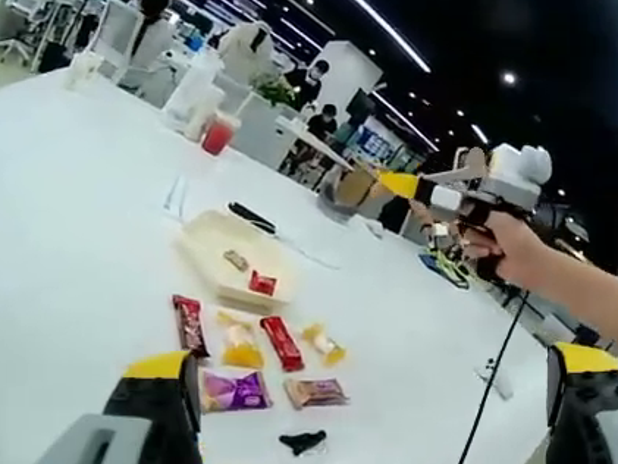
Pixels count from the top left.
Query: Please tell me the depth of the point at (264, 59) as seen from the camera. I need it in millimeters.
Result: 2243 millimeters
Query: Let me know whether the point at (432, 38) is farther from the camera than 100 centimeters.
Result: yep
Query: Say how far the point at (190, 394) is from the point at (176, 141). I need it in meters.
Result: 0.849 meters
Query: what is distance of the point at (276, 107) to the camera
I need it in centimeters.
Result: 321.0 centimeters
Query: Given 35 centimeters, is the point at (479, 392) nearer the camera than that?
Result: nope
